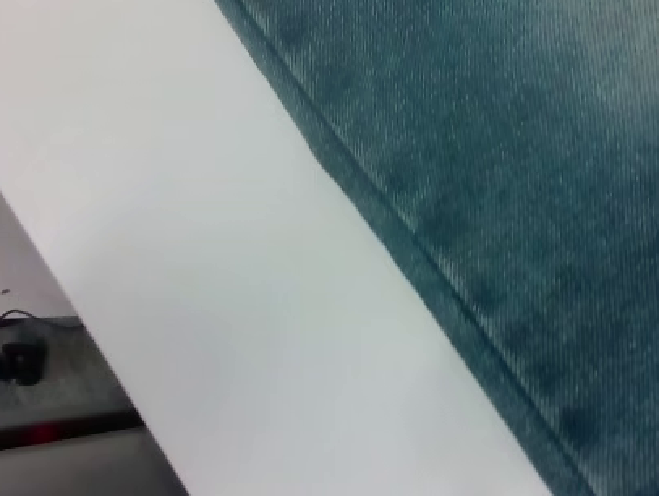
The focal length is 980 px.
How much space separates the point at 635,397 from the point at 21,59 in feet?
0.712

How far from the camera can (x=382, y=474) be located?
0.795 ft

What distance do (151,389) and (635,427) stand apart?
0.141m

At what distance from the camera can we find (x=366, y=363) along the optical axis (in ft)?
0.804

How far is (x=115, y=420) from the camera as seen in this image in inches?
25.88

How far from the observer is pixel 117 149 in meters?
0.294

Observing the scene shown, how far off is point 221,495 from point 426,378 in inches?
2.88

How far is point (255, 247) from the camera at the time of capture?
10.45 inches

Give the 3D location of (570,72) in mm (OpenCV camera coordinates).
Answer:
(54, -39, 216)

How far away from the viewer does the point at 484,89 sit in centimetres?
22.7

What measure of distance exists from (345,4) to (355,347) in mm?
87

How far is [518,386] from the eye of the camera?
21.9cm

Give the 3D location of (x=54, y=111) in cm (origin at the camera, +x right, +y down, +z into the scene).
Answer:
(-8.5, -4.2, 31.0)

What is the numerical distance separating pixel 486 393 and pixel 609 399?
0.029 m

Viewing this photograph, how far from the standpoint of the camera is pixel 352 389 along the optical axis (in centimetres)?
24.7

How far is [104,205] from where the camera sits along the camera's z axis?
297 mm

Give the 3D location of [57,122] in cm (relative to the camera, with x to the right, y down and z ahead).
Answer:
(-8.4, -3.9, 30.9)

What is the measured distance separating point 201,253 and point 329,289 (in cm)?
4.4

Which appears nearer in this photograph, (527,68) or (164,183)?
(527,68)

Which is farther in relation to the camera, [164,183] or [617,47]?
[164,183]
